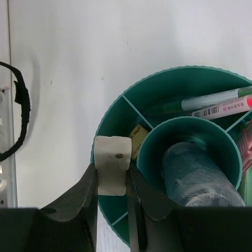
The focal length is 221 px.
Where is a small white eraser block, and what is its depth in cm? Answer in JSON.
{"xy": [112, 164], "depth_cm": 12.9}
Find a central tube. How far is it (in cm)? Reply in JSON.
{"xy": [149, 144], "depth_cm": 15.8}
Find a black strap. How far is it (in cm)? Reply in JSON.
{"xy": [22, 96], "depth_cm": 27.4}
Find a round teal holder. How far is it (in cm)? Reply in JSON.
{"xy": [112, 119], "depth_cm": 19.6}
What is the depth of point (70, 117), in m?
0.292
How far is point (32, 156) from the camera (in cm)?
30.2
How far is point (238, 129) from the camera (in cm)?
16.0
